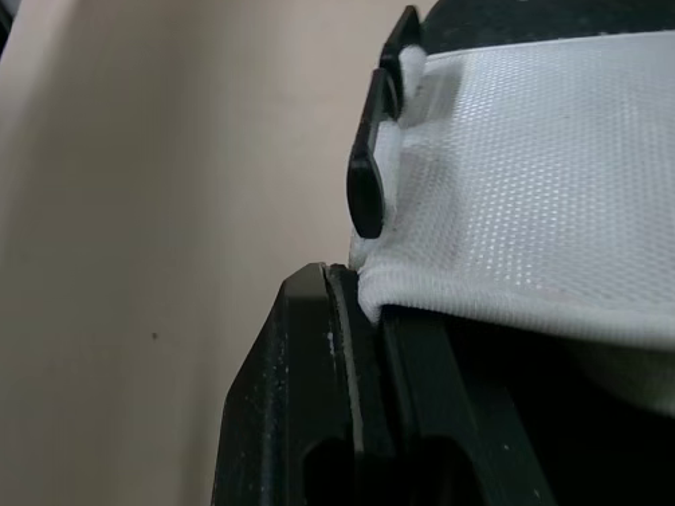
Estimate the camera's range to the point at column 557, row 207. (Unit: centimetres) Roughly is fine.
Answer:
Roughly 8 centimetres.
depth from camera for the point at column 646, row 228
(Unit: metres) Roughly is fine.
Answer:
I'd say 0.07 metres.
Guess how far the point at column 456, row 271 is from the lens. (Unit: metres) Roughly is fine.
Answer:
Approximately 0.07 metres.
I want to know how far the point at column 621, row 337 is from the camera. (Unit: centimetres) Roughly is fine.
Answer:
I'd estimate 7 centimetres.
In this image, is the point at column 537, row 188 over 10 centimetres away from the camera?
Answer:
no
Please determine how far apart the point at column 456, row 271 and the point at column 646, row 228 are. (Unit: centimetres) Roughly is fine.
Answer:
It's about 3 centimetres.
